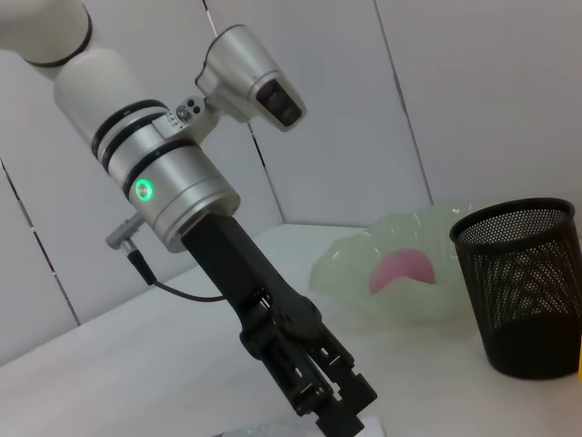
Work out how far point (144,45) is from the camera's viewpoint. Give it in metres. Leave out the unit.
0.906
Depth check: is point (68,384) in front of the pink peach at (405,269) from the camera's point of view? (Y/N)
N
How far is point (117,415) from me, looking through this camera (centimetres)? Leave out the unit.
55.6
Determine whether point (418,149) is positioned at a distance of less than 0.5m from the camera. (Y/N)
N
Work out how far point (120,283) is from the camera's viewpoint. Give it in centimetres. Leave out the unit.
93.5
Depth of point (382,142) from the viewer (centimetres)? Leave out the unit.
75.0
